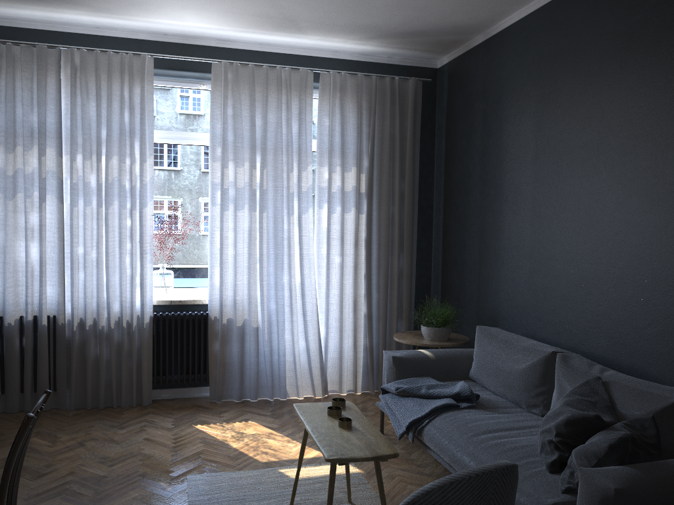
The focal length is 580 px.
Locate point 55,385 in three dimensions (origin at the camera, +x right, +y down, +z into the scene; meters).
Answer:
(-2.19, 0.96, 4.54)

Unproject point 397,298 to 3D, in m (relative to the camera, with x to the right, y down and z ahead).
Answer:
(0.53, 0.33, 5.17)

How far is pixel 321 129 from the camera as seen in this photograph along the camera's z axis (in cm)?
495

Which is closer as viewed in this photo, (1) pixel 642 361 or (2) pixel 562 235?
(1) pixel 642 361

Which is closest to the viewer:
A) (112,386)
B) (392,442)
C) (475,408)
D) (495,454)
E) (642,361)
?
(495,454)

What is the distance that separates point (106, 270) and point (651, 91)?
3840mm

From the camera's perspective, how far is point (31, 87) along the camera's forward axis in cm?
436

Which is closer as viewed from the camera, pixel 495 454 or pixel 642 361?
pixel 495 454

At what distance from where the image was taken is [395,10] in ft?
13.5

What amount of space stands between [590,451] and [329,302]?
2.96 metres

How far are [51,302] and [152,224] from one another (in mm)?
966

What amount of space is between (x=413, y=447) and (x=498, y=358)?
0.85m

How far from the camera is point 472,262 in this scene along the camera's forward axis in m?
4.74

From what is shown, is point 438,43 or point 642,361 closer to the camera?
point 642,361

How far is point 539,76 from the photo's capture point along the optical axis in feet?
12.7

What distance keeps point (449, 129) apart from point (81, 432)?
12.5 ft

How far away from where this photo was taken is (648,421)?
2.47 metres

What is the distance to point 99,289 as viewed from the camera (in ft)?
14.8

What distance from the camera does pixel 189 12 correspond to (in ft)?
13.9

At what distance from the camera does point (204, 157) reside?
16.7 feet

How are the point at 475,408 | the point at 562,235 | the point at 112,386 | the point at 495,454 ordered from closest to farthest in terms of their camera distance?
the point at 495,454
the point at 475,408
the point at 562,235
the point at 112,386

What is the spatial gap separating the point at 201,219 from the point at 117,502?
2.63 metres

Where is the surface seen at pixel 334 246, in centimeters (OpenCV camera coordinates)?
(-3, -13, 499)
